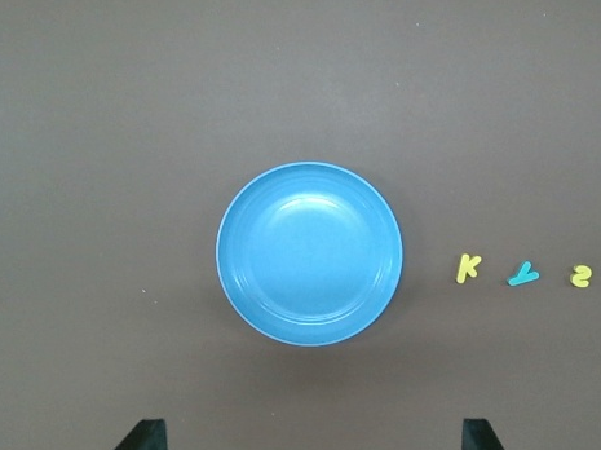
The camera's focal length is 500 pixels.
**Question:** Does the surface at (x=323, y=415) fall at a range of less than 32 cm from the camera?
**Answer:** no

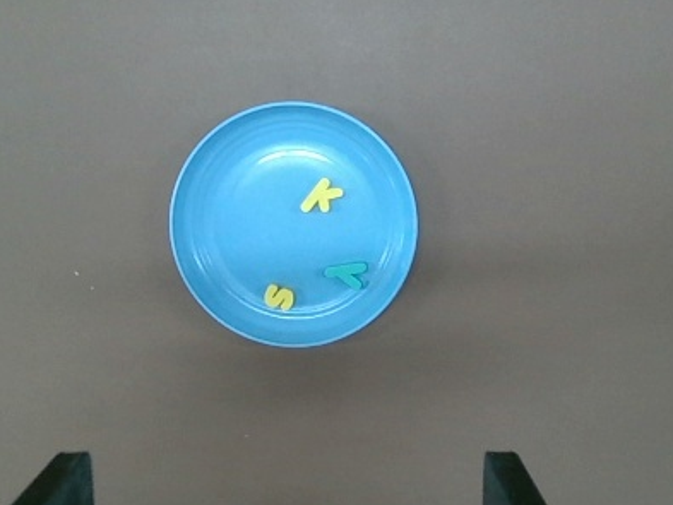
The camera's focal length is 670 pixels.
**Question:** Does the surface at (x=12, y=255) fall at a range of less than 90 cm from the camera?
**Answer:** yes

